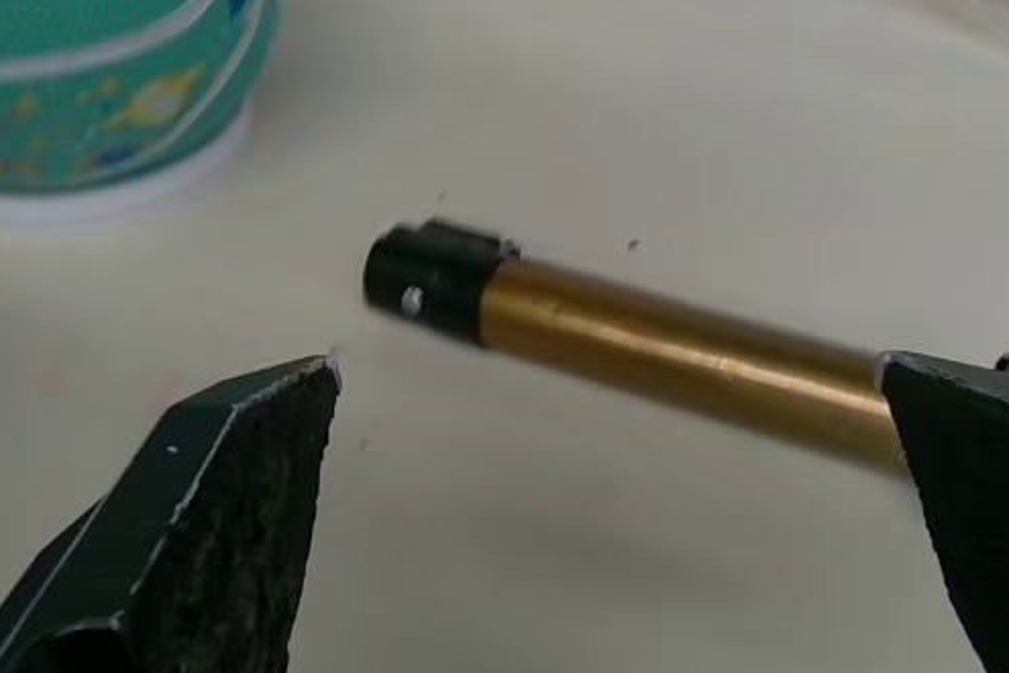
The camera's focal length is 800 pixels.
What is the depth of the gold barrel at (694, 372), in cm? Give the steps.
Actual size ≈ 2.6 cm
Endpoints: (685, 406), (713, 312)
Size in pixels = sqrt((713 - 685)^2 + (406 - 312)^2) = 98 px
Depth = focal length * actual size / size in pixels = 800 * 2.6 / 98 = 21.2 cm
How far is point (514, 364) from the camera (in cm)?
24.1
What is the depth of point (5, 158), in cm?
23.9
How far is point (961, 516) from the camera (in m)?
0.083
